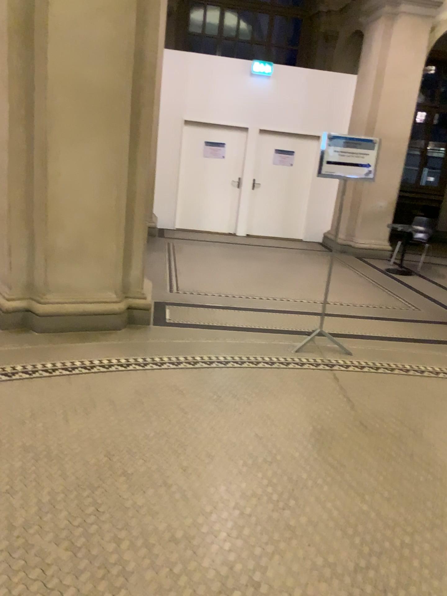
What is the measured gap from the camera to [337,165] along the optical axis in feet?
12.6

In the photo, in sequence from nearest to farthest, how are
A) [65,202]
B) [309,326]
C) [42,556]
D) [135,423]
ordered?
[42,556]
[135,423]
[65,202]
[309,326]

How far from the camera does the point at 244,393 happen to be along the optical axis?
326 centimetres

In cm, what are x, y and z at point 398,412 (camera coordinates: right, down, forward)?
(115, 79, 323)

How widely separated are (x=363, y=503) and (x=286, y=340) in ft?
6.74

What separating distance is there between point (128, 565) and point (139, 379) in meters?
1.55

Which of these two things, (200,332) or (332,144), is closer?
(332,144)

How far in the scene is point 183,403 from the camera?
10.0ft

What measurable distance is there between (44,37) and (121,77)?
22.2 inches

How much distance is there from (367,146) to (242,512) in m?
2.88

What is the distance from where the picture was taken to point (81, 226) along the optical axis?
3848 mm

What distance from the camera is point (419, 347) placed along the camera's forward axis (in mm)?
4500

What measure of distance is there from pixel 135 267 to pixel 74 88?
1503 millimetres

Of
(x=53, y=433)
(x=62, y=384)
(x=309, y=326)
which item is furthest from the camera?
(x=309, y=326)

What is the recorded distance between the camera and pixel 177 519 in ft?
6.83

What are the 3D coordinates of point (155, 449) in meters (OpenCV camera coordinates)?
(-0.34, 0.82, 2.54)

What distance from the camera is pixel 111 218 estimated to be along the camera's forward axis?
3.96 metres

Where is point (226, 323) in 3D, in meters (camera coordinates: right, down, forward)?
(0.03, 0.30, 4.53)

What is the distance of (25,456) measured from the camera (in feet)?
7.77

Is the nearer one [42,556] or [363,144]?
[42,556]

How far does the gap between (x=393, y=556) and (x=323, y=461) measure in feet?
2.12

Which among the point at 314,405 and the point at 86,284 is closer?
the point at 314,405

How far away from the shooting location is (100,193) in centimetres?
384
